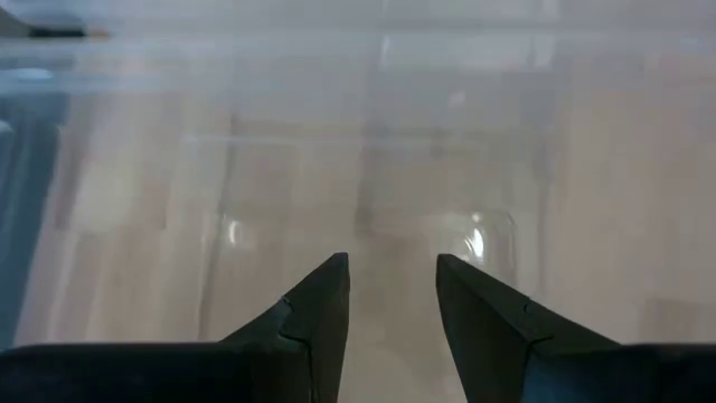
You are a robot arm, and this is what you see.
Operator: closest to cam between the surface at column 584, row 40 and the surface at column 283, row 299?
Robot: The surface at column 283, row 299.
Operator: What's the spatial distance between the surface at column 114, row 111 and the surface at column 76, row 206? I need it in metres.
Robot: 0.073 m.
Operator: i need the depth for the surface at column 76, row 206
I need it in metres.
Robot: 0.254 m.
